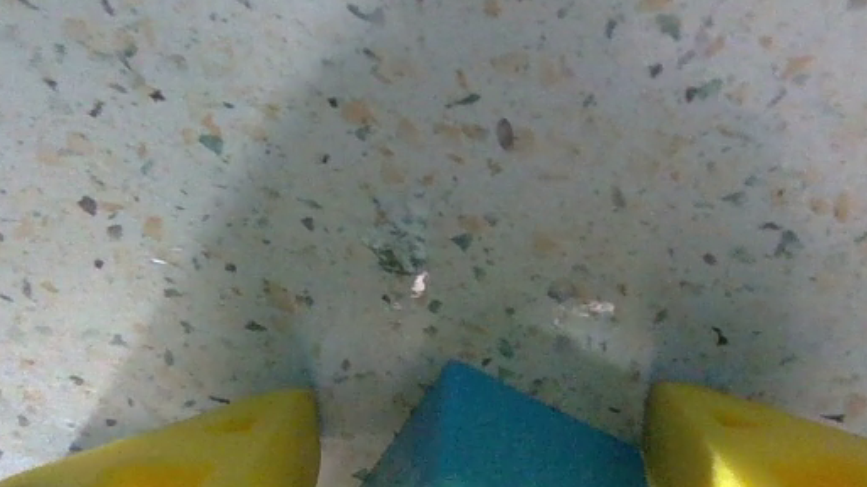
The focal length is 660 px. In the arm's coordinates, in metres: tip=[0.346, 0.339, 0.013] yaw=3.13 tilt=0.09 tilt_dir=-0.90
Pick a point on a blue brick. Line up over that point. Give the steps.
Blue brick: pixel (494, 474)
Going straight down, the gripper lands at: (480, 421)
Error right in the picture ~ 0.003 m
Error up in the picture ~ 0.005 m, after correcting for the viewing angle (in raw pixels, the point is below the landing spot)
Picture right, in the arm's axes = (cos(yaw), sin(yaw)) = (cos(3.13), sin(3.13)) = (-1.000, 0.012)
Picture up, in the arm's axes = (-sin(yaw), cos(yaw)) = (-0.012, -1.000)
Move = error right * picture right + error up * picture up = 0.003 * (-1.000, 0.012) + 0.005 * (-0.012, -1.000) = (-0.003, -0.005) m
New position = tip + move = (0.346, 0.339) + (-0.003, -0.005) = (0.343, 0.334) m
Length of the move = sqrt((-0.003)**2 + (-0.005)**2) = 0.006 m
Lined up already (within 0.02 m)? 0.006 < 0.02, so yes
